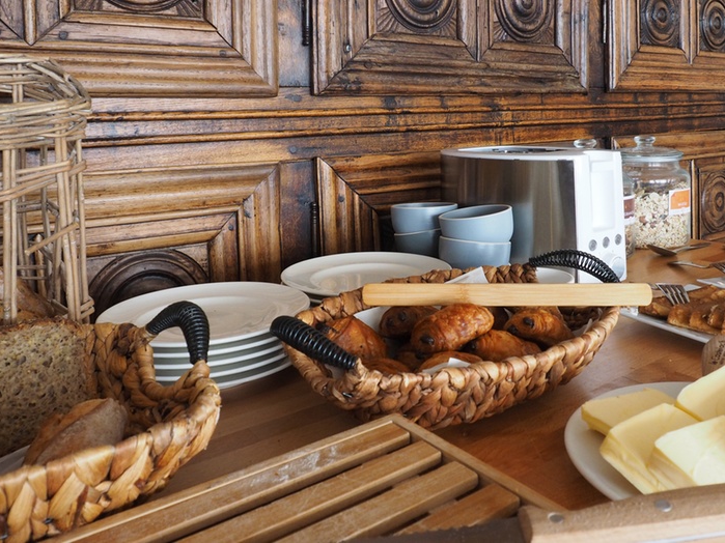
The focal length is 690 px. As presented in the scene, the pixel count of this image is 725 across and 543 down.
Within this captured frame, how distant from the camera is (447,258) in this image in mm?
1171

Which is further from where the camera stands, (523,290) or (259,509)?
(523,290)

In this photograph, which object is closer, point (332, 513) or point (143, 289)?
point (332, 513)

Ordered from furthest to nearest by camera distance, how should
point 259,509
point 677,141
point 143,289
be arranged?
point 677,141 → point 143,289 → point 259,509

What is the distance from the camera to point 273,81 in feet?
4.06

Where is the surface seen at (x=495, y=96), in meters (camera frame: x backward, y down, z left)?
(-1.60, -0.41, -0.31)

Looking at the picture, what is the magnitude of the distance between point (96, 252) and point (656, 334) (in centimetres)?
86

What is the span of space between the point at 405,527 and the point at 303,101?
98 centimetres

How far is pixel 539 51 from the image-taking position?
1.66 metres

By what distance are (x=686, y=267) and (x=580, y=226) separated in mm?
374

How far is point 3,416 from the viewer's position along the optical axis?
25.5 inches

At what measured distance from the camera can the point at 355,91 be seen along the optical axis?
1.35 meters

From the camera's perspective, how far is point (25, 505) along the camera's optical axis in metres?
0.43

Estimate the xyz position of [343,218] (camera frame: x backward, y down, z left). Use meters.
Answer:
(-1.39, -0.11, 0.04)

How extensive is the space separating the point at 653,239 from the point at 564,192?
54cm

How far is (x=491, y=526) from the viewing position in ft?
1.39

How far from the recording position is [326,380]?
65 cm

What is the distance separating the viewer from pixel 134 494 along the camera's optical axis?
1.60 feet

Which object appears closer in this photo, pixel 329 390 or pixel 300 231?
pixel 329 390

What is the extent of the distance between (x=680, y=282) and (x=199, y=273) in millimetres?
869

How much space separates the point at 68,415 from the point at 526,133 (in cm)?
137

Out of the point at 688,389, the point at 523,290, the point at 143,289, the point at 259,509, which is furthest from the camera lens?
the point at 143,289

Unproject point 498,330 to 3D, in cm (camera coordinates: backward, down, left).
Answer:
(-81, 7, -16)
